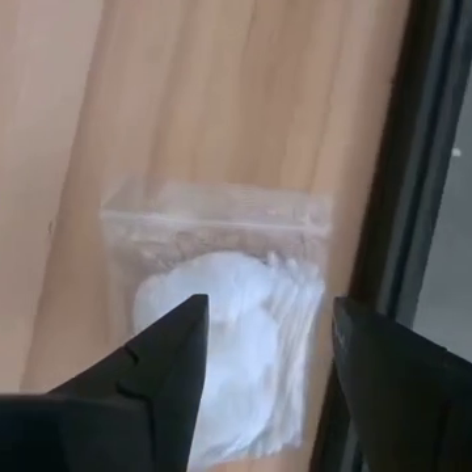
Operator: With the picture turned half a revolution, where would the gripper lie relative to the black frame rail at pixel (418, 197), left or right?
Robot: right
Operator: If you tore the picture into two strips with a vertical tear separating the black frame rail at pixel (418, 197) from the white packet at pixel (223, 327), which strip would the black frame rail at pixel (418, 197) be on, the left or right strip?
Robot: right
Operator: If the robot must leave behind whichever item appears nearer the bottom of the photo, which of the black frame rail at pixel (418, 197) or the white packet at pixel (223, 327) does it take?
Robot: the black frame rail
